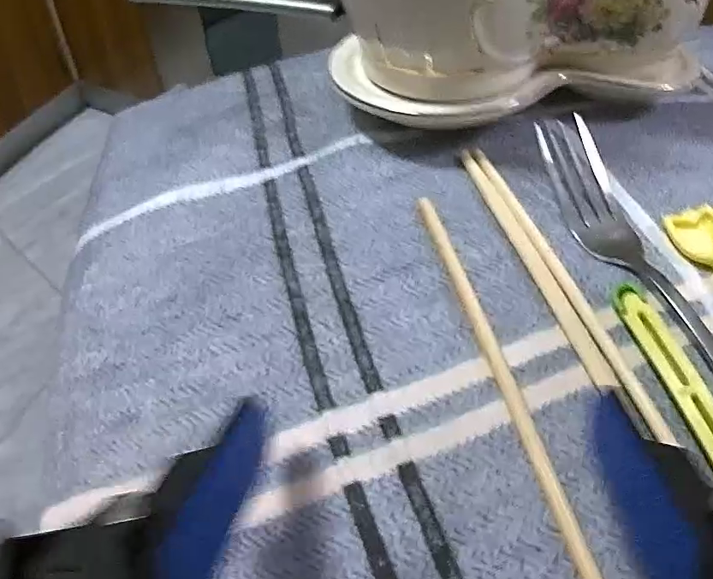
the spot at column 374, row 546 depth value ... 4.7 in
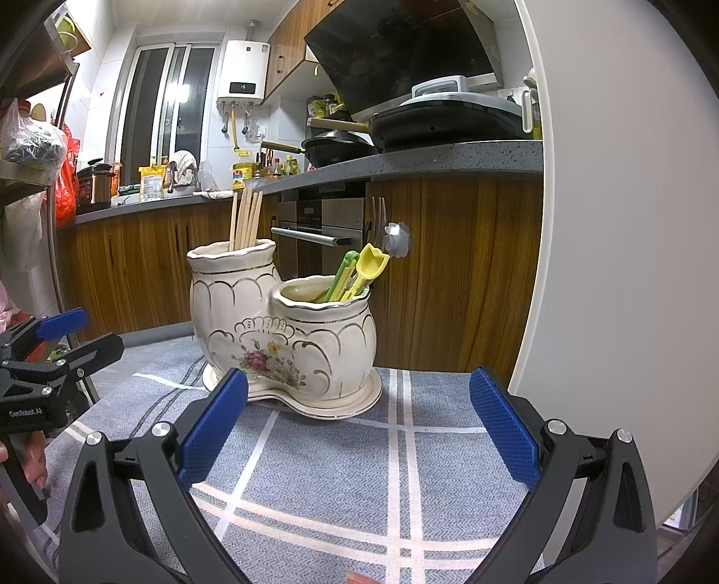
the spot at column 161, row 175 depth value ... 56.1 in
